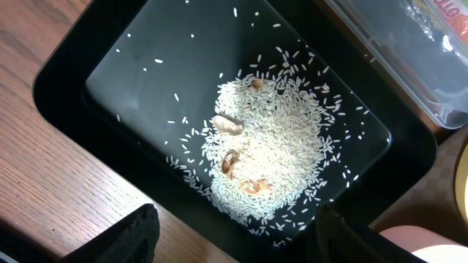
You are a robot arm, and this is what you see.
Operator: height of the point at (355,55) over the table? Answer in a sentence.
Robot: Its height is 0.028 m.
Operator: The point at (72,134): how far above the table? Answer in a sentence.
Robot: Its height is 0.036 m.
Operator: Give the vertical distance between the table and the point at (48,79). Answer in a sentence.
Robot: Its height is 0.029 m.
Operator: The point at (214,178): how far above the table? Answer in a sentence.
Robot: Its height is 0.000 m.
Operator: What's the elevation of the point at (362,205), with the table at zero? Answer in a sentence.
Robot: Its height is 0.018 m.
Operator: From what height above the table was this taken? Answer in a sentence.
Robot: The camera is at 0.211 m.
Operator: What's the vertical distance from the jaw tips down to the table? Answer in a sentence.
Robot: The tips are 0.127 m up.
